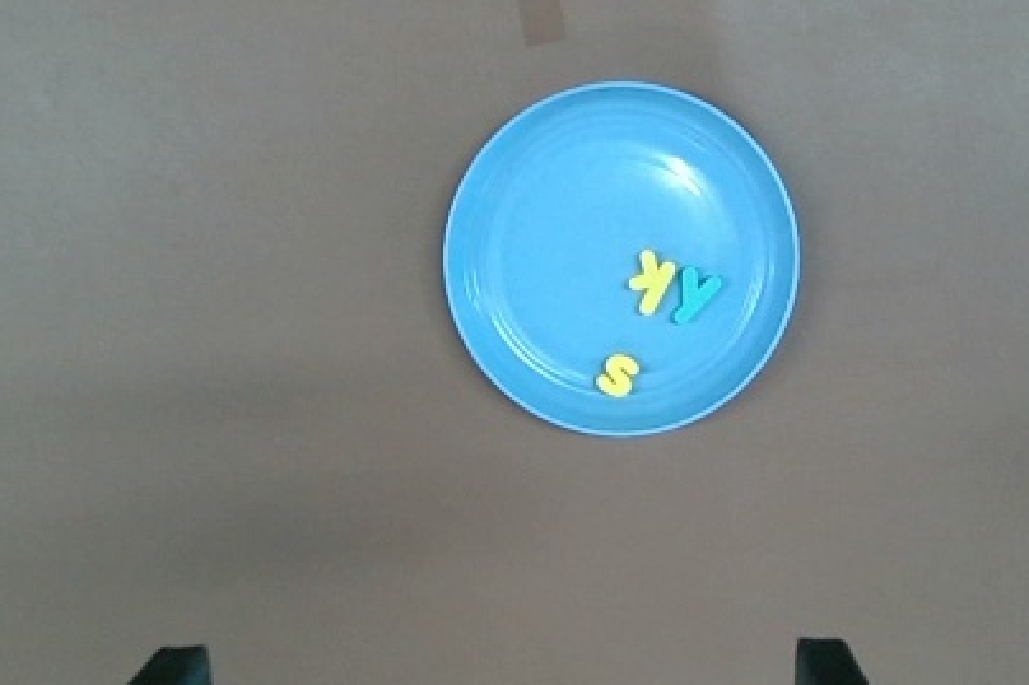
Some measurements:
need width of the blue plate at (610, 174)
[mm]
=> That'd be about 197 millimetres.
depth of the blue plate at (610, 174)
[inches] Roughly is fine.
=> 22 inches from the camera.
